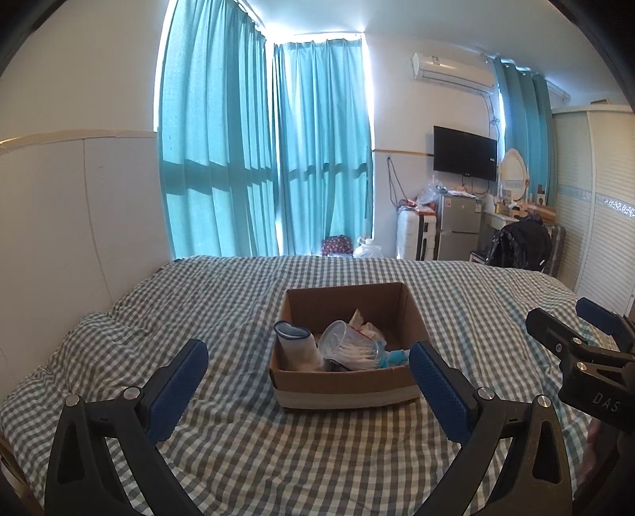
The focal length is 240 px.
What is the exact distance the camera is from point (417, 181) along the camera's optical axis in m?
1.999

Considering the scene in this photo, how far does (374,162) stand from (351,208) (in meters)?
0.523

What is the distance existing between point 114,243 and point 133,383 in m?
0.435

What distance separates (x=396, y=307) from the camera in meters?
0.438

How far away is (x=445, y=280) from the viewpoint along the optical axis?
1.887 feet

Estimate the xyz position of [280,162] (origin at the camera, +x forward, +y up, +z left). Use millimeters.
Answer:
(2165, 1060, 278)

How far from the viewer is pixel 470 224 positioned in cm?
170.2

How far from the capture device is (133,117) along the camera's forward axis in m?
0.510

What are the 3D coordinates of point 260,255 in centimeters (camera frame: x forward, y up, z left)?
(186.4, 13.7, 38.1)

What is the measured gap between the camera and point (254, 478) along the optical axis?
0.211 metres

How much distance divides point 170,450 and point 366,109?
257.6 centimetres

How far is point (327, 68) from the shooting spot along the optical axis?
5.815 feet

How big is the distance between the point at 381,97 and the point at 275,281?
2131 millimetres

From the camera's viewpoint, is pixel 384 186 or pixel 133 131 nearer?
pixel 133 131

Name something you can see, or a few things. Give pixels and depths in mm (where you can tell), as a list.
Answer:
- pillow hump (91, 341)
- white panelled wall (60, 222)
- open cardboard box (345, 387): 281 mm
- fridge (457, 226): 1729 mm
- blue cap (396, 359): 339 mm
- wardrobe (599, 206)

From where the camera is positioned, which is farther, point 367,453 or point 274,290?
point 274,290

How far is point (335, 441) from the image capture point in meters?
0.273
